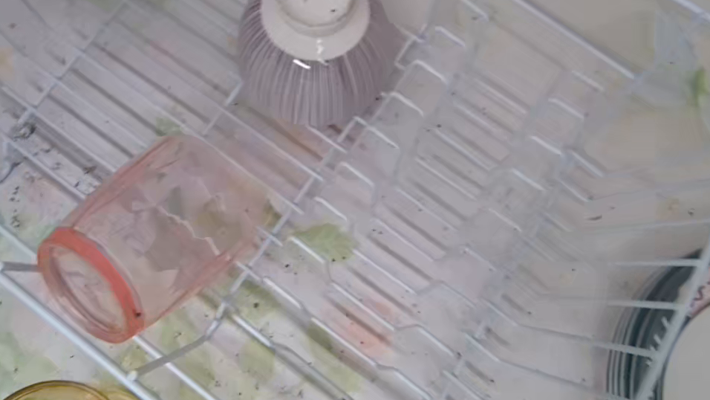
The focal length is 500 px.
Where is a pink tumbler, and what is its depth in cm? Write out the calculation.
Location: (170, 221)
Endpoints: (108, 181), (197, 292)
Apparent size = √((197 - 108)² + (292 - 181)²) = 142 px
Real size ≈ 7.0 cm
Distance = focal length × real size / apparent size = 500 × 7.0 / 142 = 24.6 cm
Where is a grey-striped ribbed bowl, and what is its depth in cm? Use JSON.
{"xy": [318, 94], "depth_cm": 32.5}
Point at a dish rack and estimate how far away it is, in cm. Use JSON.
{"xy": [382, 369], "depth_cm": 34.0}
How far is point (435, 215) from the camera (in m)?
0.37
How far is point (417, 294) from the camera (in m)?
0.35
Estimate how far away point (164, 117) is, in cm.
37.6
